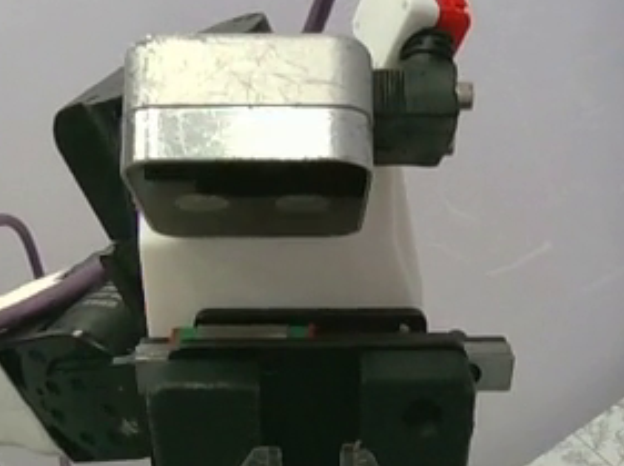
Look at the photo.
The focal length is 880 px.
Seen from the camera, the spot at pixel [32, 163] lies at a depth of 27.6 inches.
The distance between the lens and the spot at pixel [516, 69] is 28.3 inches.
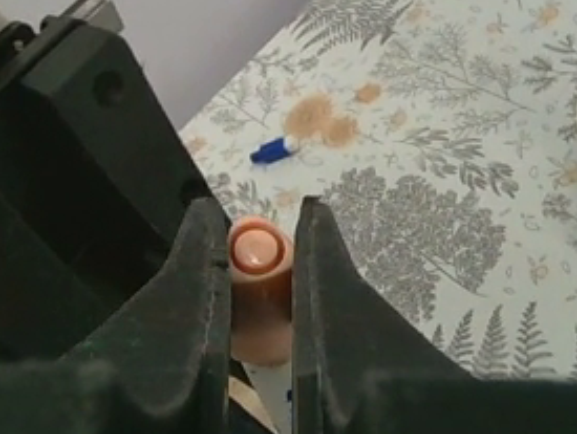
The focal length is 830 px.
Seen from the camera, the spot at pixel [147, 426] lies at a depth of 1.8 inches.
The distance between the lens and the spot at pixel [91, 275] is 7.6 inches.
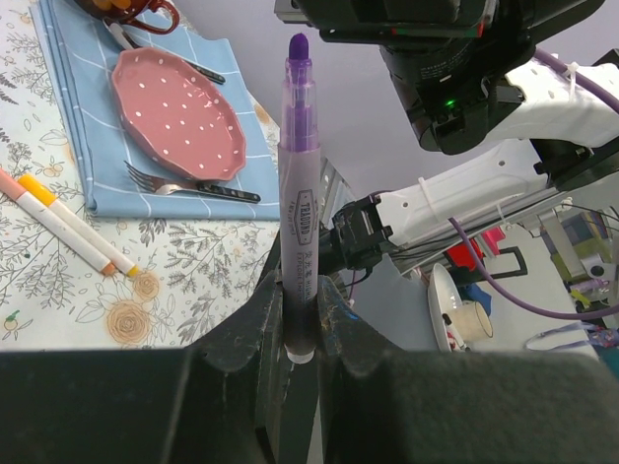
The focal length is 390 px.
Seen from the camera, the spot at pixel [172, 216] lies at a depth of 16.7 inches.
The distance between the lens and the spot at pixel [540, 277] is 98.9 inches.
